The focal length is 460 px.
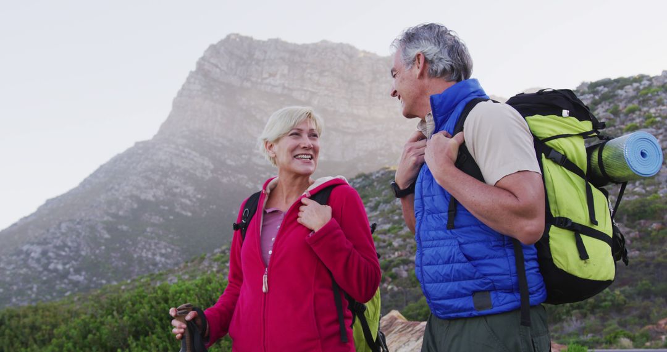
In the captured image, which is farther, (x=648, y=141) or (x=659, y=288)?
(x=659, y=288)

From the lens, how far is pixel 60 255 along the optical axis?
46.7 meters

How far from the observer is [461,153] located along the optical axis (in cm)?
190

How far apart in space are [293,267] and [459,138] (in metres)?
1.08

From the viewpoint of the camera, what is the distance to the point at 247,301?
2510mm

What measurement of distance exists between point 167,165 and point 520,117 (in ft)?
269

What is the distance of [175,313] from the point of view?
243cm

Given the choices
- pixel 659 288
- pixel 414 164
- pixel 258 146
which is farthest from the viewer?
pixel 659 288

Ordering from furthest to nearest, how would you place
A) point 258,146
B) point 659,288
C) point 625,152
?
point 659,288 → point 258,146 → point 625,152

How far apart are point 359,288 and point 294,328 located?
1.24ft

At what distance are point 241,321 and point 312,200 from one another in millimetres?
773

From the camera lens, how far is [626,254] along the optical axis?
6.87 feet

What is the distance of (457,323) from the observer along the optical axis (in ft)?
6.23

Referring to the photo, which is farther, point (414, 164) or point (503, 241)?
point (414, 164)

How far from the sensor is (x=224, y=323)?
2686 mm

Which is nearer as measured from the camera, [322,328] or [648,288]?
[322,328]

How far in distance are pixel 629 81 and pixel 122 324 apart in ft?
98.6

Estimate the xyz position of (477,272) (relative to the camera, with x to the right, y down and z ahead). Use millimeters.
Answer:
(565, 379, 1802)

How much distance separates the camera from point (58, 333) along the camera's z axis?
6684mm

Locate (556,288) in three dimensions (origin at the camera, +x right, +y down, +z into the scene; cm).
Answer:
(87, 44, 179)

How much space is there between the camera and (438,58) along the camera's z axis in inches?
83.1

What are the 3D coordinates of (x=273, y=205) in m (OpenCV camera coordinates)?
(-0.37, 0.18, 2.82)

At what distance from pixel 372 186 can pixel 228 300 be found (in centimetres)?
2916
